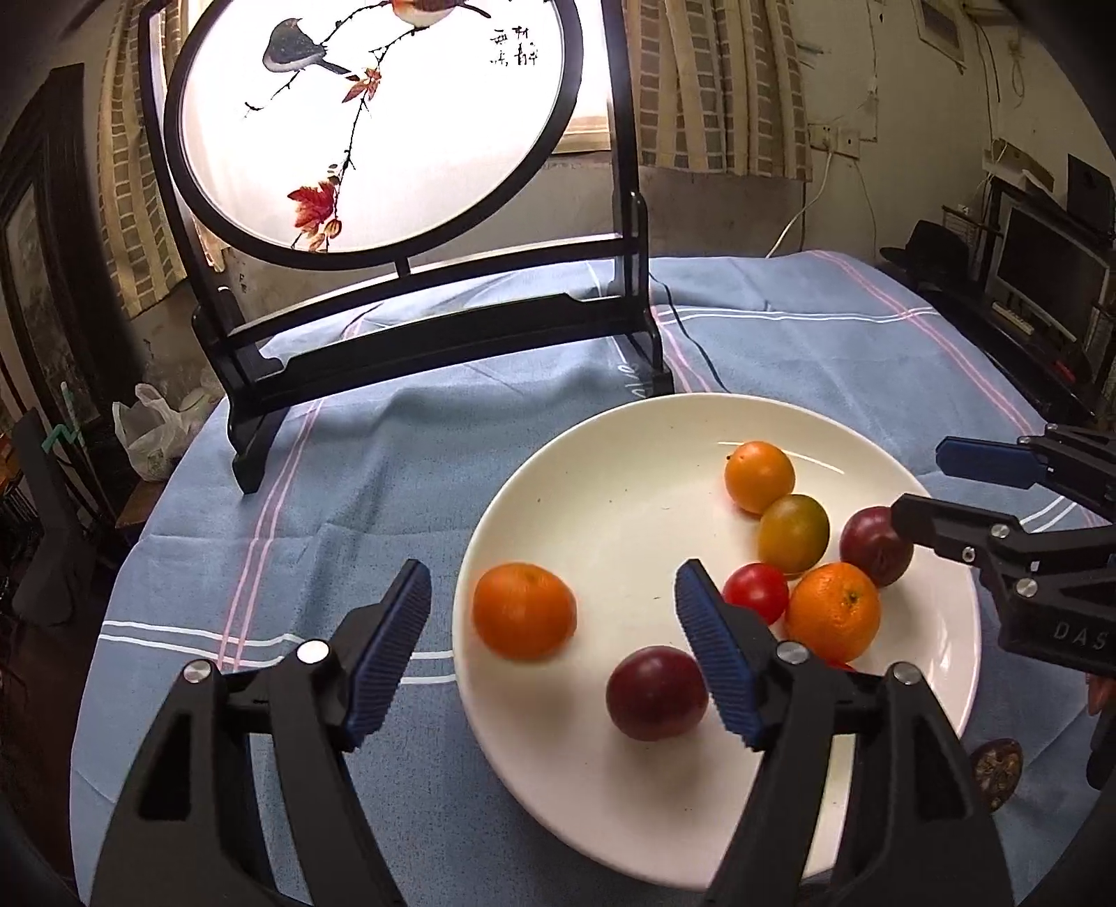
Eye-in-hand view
1. The small red tomato — depth? Roughly is fine.
about 16 cm
2. Does the bright orange mandarin fit in 2.5 cm of space side to side? Answer yes or no.
no
3. Tell me the distance from the viewpoint to the smooth orange fruit. Roughly is fine.
about 20 cm
4. What's the distance from my viewpoint to the wide white ceramic plate? Roughly is fine.
about 12 cm
5. Quick one: depth of the black-framed round painted screen? Roughly is fine.
about 20 cm
6. Work out which of the bright orange mandarin and the dark purple plum is closer to the camera.
the dark purple plum
